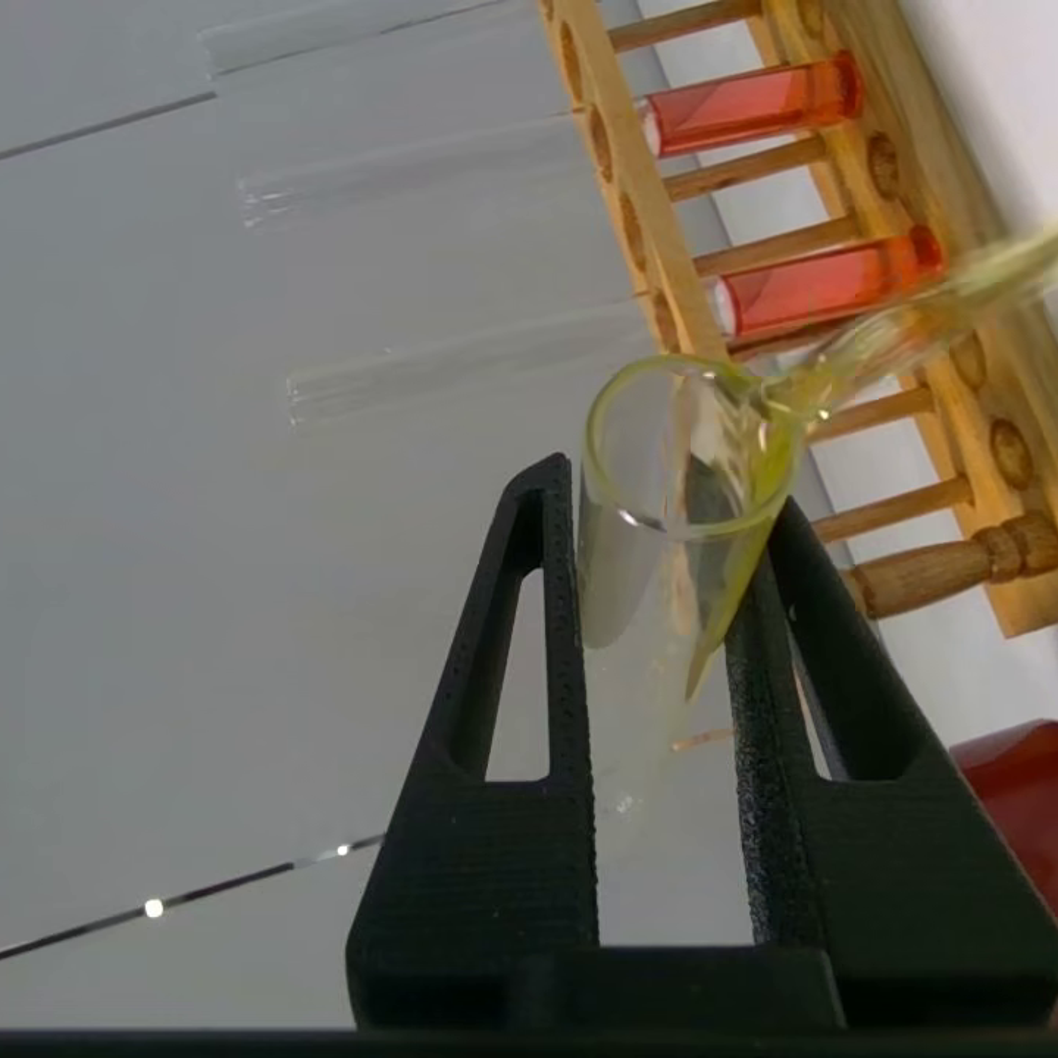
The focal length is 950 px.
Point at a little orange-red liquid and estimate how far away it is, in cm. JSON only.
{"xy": [758, 105], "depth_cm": 26.5}
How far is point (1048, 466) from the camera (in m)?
0.228
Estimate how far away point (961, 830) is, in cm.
7.6
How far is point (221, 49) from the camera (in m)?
0.512
